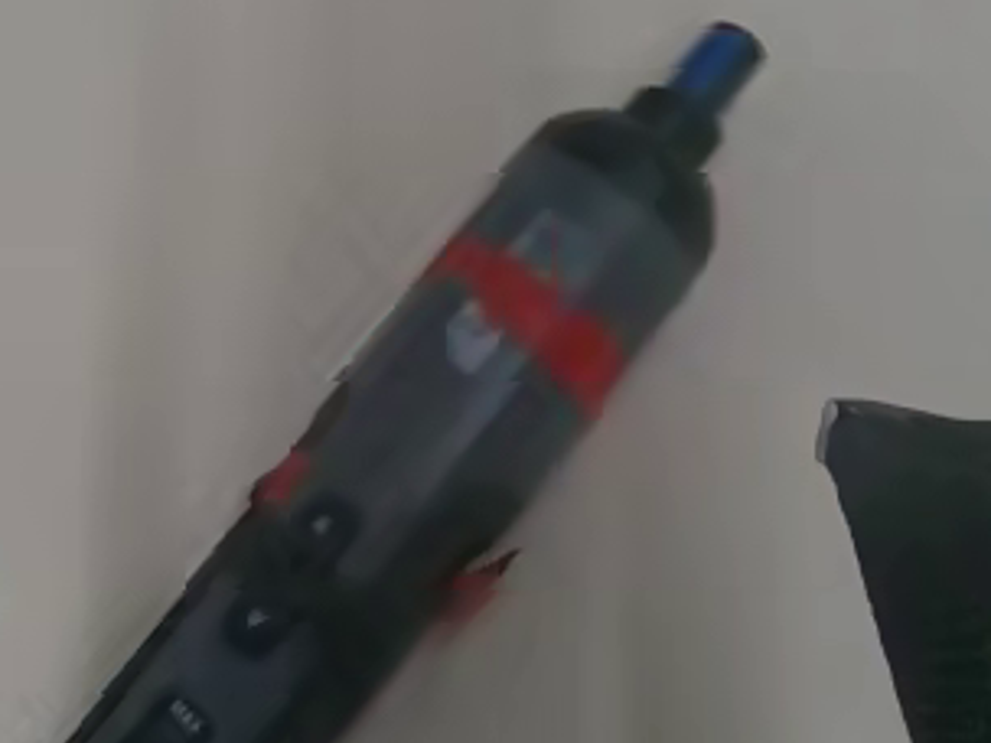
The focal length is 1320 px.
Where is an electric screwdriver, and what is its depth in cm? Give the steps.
Pixel: (497, 360)
Edge pixels: (299, 444), (464, 572)
Apparent size = √((464 - 299)² + (572 - 444)²) = 209 px
Real size ≈ 2.8 cm
Depth = focal length · real size / apparent size = 1320 · 2.8 / 209 = 17.7 cm
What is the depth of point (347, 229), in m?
0.194
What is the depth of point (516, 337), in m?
0.177
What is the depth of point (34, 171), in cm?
21.5
